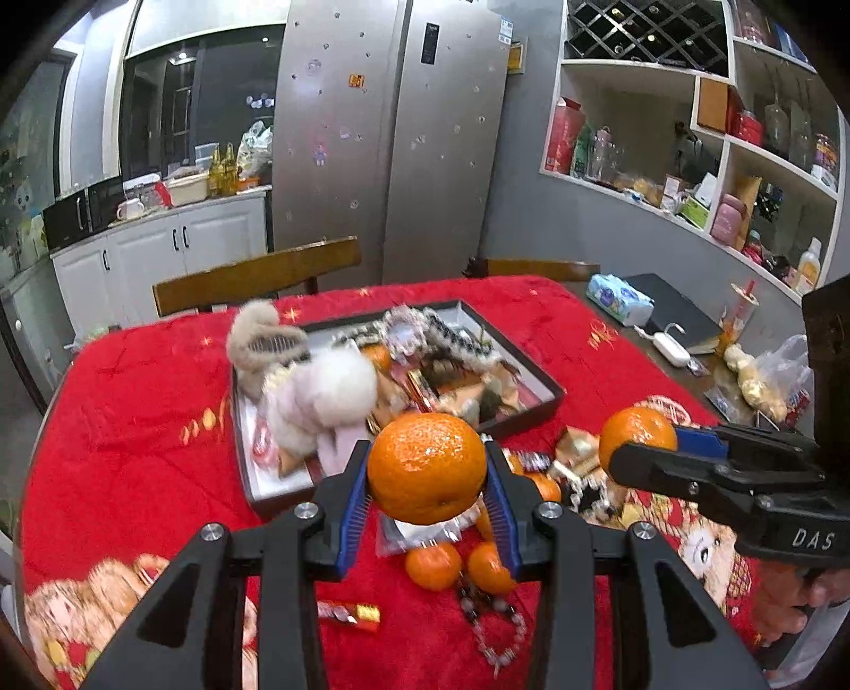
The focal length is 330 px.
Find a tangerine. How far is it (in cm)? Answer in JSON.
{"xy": [426, 468], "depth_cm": 9.3}
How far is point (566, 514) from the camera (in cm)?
7.3
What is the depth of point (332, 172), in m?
0.972
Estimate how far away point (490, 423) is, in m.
0.273
